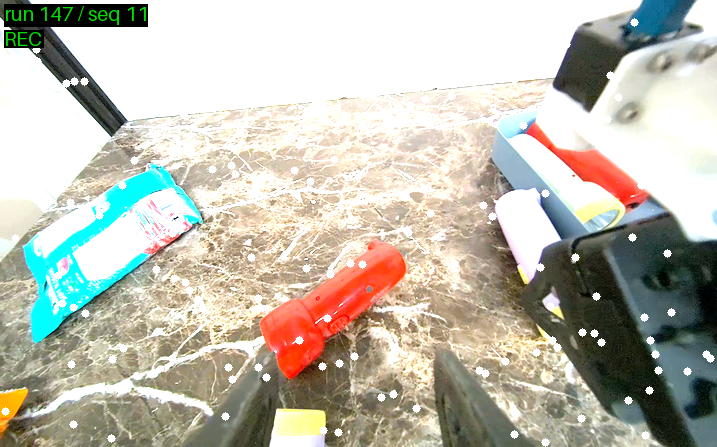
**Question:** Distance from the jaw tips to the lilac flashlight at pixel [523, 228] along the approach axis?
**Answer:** Looking down the gripper's axis, the fingertips are behind the lilac flashlight at pixel [523, 228] by 13.0 centimeters.

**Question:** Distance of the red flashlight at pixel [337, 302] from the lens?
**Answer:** In camera coordinates, the red flashlight at pixel [337, 302] has a depth of 18.9 centimeters.

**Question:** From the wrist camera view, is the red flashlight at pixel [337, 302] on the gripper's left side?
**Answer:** yes

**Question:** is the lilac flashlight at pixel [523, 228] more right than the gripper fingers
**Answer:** yes

